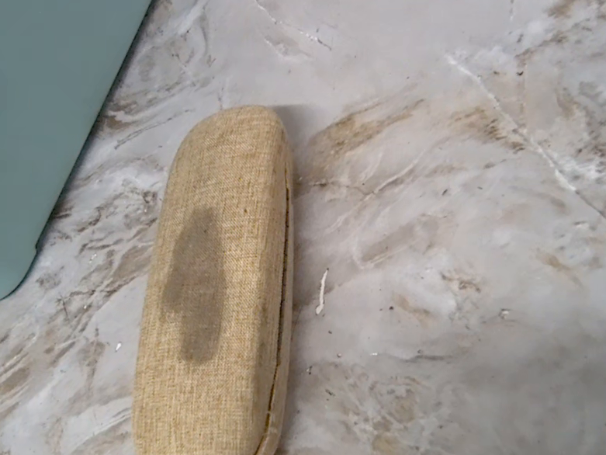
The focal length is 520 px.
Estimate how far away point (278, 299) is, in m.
0.21
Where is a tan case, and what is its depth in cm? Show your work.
Pixel: (214, 327)
Opposite edges: (147, 291), (290, 304)
Apparent size = sqrt((290 - 147)^2 + (304 - 291)^2) = 144 px
Actual size: about 6.0 cm
Distance from the camera = focal length * actual size / apparent size = 520 * 6.0 / 144 = 21.7 cm
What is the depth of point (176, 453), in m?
0.19
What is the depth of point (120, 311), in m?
0.27
